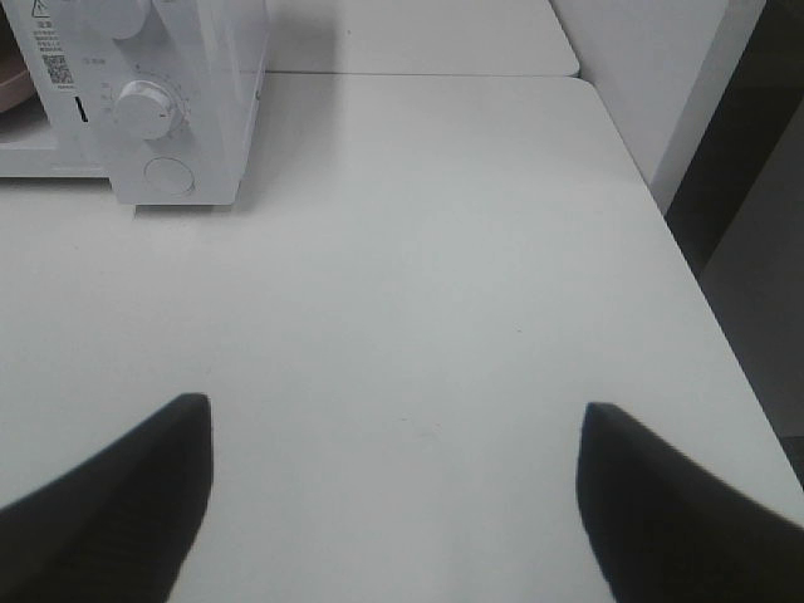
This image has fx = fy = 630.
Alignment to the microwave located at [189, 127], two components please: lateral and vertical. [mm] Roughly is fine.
144 to the left, 13 up
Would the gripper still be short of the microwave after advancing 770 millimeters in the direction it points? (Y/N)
N
